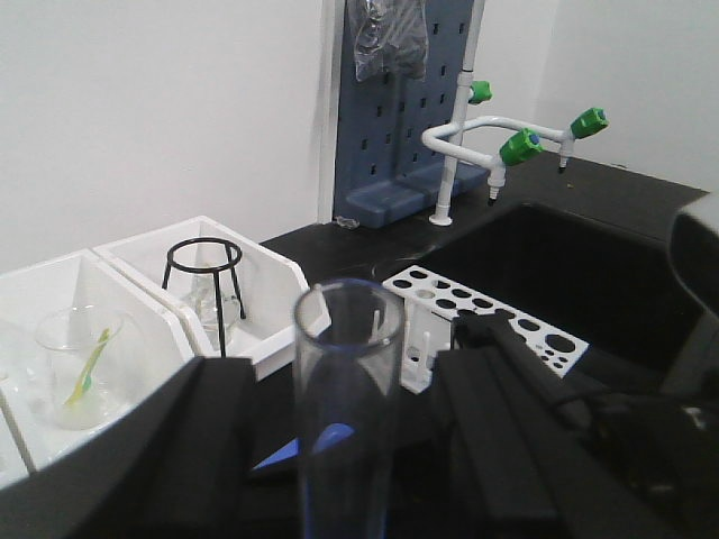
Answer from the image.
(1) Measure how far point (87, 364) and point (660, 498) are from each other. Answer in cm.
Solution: 50.1 cm
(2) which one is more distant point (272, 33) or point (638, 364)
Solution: point (638, 364)
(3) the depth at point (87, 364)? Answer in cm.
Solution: 53.1 cm
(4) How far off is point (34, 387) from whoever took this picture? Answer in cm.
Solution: 55.1 cm
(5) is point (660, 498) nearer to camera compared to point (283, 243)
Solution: yes
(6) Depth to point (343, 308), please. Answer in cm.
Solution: 11.8 cm
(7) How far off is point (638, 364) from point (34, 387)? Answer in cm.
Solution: 96.0 cm
